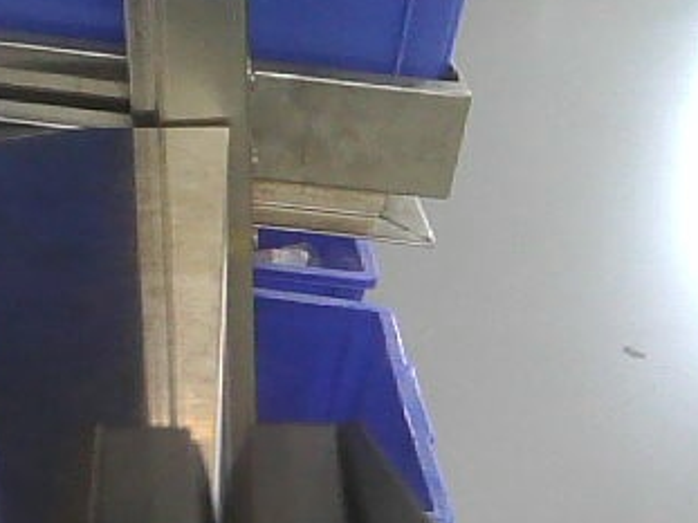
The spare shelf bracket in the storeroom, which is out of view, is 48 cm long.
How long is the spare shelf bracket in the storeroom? 48 cm
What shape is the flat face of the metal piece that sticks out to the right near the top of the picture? It is roughly rectangular.
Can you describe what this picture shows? It shows blue plastic bins around a metal frame above a plain grey floor, with dark gripper fingers at the bottom edge.
From the camera's point of view, how much farther is the smooth grey floor near 669,281 than the blue crate near 346,371? Round it. 84 cm.
How far from the camera would you say the surface at 418,414 is? Round it. 107 cm.
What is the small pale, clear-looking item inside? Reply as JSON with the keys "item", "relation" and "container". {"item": "small pale, clear-looking item", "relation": "in", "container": "small blue bin"}
